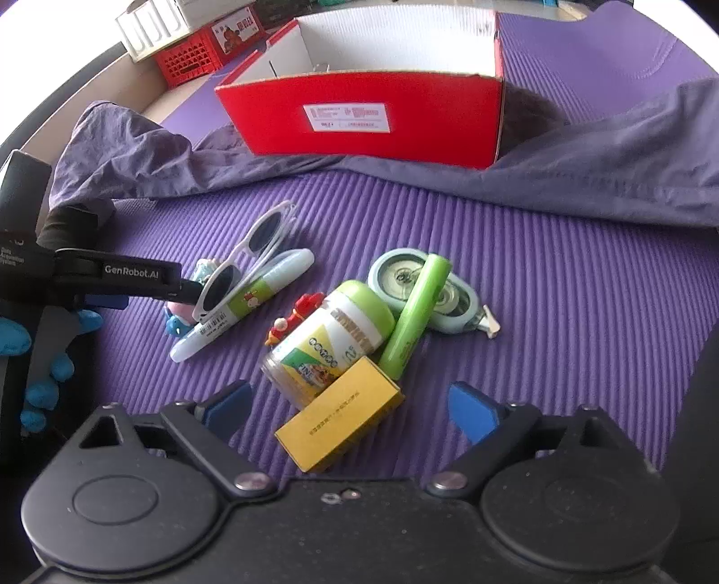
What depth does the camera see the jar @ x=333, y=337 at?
189mm.
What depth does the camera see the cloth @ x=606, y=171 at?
210mm.
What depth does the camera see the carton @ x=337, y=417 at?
176mm.
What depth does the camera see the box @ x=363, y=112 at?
265mm.
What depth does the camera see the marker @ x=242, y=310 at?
249mm.
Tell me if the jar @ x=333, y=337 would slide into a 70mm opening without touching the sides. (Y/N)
Y.
